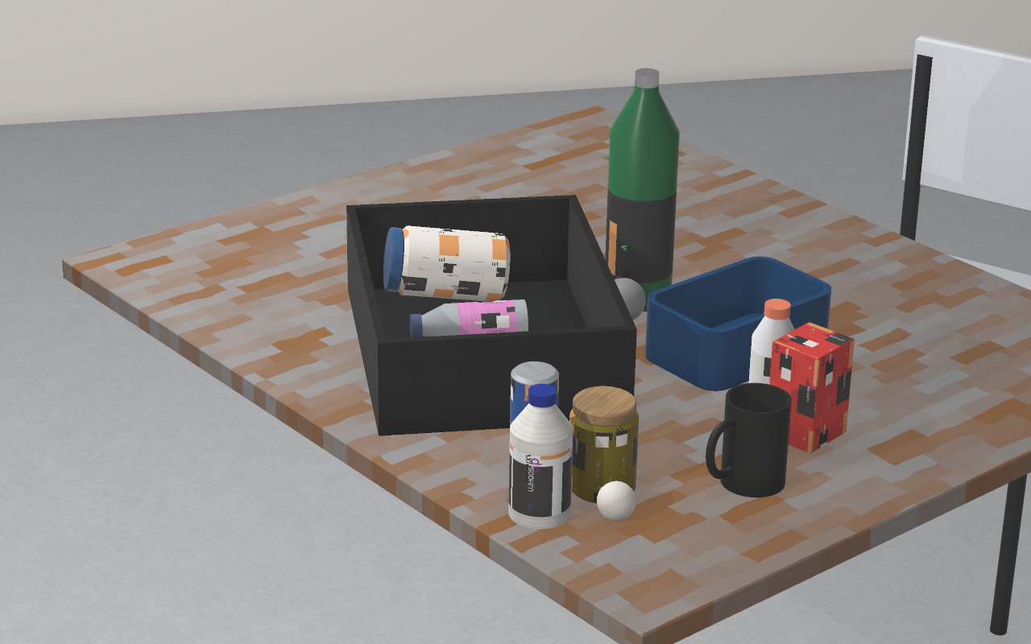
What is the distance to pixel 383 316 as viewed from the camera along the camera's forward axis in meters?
2.974

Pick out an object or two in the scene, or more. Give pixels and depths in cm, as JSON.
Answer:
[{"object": "bottle", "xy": [471, 319], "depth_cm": 287.6}]

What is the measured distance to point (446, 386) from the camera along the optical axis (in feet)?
8.801

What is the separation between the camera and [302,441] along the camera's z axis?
4.415 meters

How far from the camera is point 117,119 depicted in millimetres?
5906

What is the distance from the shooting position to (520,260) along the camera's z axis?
3060mm

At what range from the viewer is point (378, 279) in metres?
3.041

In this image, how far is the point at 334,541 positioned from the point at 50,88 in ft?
7.139

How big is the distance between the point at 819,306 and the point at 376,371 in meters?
0.574

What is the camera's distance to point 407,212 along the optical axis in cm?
300.6

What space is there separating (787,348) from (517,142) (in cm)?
98.0

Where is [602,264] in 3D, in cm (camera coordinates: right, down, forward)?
(10.6, -7.0, 284.8)

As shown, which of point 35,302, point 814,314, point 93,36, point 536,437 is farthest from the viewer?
point 93,36

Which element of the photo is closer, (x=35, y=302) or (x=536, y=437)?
(x=536, y=437)

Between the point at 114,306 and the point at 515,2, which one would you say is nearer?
the point at 114,306

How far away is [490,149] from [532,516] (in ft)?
3.606

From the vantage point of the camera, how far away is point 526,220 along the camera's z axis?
9.963 feet

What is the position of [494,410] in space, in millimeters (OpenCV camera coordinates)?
(-24, 102, 2706)
